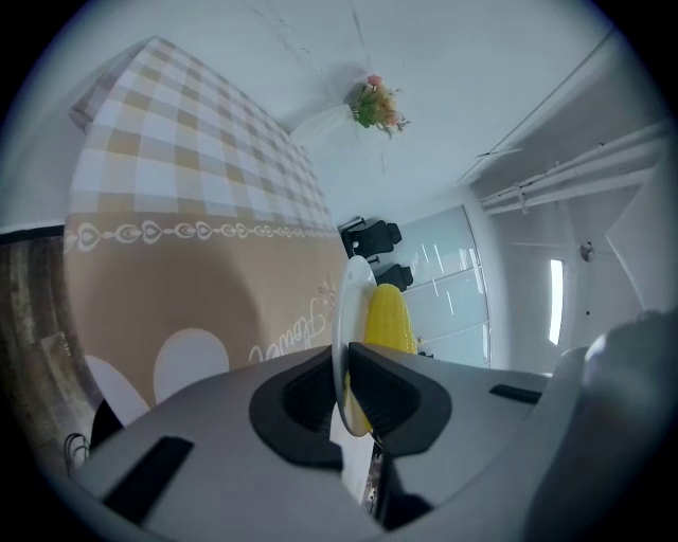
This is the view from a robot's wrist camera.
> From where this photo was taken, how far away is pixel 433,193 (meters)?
About 2.024 m.
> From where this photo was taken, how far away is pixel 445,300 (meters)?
About 2.532 m.
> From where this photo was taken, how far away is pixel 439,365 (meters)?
About 0.065 m.
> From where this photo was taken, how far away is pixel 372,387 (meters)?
About 0.077 m.
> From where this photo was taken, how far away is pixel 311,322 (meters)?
About 0.258 m.
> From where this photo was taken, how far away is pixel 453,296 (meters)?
About 2.488 m.
